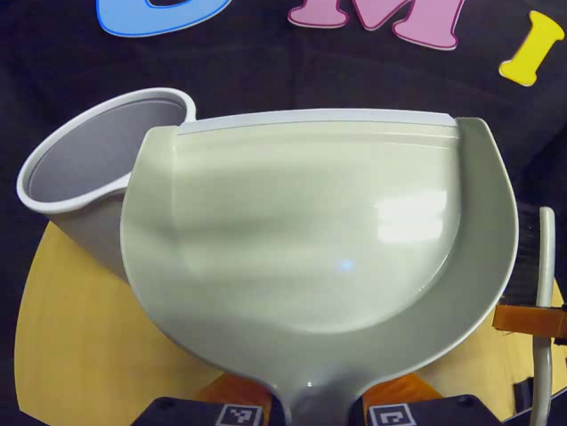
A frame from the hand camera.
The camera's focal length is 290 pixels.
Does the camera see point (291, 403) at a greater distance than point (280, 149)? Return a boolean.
False
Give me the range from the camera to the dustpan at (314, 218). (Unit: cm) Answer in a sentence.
Its depth is about 14.4 cm.
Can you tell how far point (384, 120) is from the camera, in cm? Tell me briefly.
Close to 14.1 cm.
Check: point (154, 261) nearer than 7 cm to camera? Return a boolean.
False
